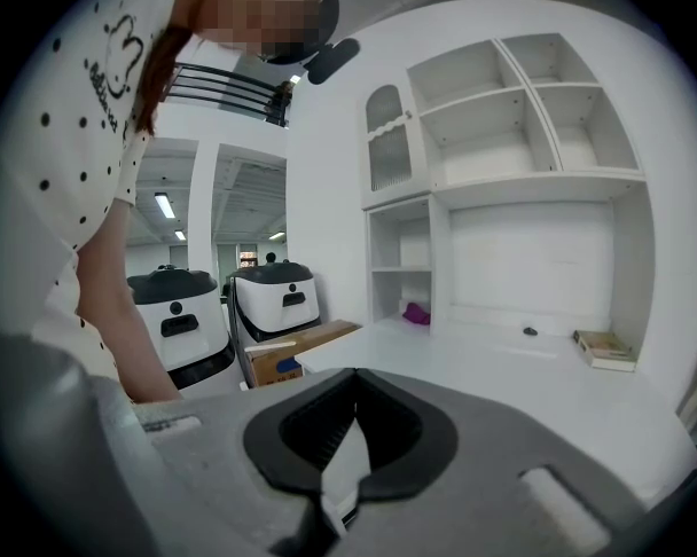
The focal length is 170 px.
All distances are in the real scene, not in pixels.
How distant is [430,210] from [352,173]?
2.414ft

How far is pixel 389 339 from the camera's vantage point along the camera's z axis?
1.898ft

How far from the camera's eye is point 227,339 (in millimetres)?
779

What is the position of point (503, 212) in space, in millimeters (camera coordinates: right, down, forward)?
(601, -262, 508)

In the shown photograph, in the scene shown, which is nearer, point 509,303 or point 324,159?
point 509,303

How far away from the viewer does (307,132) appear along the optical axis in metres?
1.42

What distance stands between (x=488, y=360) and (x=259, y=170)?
307.1 cm

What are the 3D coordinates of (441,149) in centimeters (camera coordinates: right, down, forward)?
(42.1, -59.8, 62.7)

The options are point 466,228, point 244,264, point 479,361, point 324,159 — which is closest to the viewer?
point 479,361

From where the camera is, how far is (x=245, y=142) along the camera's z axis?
4.704 feet

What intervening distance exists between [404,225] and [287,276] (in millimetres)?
750

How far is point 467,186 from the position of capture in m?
0.42

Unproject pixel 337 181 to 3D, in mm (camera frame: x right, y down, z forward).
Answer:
(-82, -691, 1146)

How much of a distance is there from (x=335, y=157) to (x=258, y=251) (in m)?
5.09

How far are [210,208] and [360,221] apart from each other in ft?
4.54

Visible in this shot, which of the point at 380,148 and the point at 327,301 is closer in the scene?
the point at 380,148

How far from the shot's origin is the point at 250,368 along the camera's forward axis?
676mm

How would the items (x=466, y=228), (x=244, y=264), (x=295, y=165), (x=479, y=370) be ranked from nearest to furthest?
(x=479, y=370) → (x=466, y=228) → (x=295, y=165) → (x=244, y=264)

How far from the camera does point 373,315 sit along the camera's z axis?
28.78 inches

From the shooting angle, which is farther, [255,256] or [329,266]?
[255,256]

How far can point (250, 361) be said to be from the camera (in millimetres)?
643

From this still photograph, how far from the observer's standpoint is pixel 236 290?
1.02m

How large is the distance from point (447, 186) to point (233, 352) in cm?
121.5
